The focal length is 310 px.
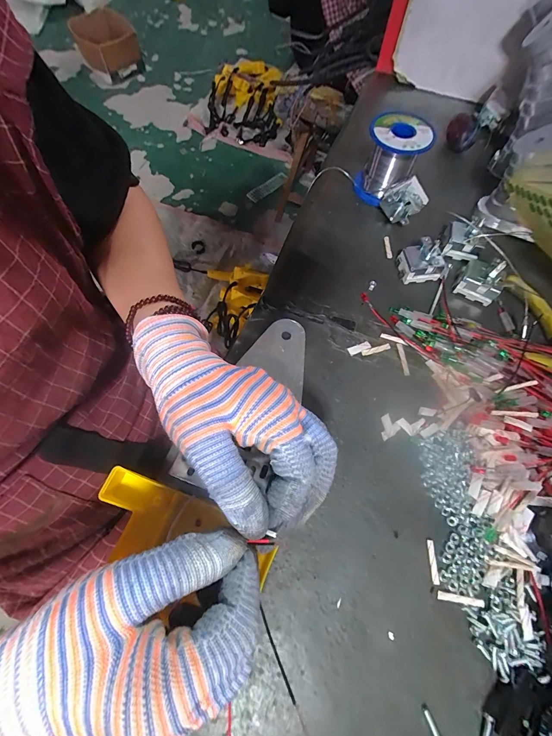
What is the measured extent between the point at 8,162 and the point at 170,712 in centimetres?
26.3

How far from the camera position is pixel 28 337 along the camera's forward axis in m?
0.192

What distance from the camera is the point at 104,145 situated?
249 mm

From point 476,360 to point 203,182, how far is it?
1.588 metres

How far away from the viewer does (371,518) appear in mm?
239

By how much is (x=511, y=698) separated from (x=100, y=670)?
0.250m

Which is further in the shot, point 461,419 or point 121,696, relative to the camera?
point 461,419

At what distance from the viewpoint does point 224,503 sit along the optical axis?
0.526 ft

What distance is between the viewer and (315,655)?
0.681 ft

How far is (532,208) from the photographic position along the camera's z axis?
28.5 cm

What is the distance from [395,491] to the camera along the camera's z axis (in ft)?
0.811

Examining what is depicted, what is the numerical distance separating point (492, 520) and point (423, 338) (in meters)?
0.154

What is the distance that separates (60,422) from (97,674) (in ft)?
0.652

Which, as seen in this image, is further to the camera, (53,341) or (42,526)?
(42,526)

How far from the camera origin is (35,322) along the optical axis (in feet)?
0.636

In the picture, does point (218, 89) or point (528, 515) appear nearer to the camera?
point (528, 515)

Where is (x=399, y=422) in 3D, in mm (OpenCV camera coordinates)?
(103, 45, 261)

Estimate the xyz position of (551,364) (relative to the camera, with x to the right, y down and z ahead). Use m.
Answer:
(0.244, -0.003, 0.277)

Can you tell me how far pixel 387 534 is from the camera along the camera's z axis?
0.772 ft

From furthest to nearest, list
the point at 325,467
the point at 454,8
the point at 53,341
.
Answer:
the point at 454,8
the point at 53,341
the point at 325,467

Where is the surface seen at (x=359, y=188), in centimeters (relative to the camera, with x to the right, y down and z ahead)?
(9.9, -21.2, 37.0)

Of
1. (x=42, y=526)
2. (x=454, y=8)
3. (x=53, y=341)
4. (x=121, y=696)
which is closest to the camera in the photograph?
(x=121, y=696)

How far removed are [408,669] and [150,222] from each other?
0.383 meters
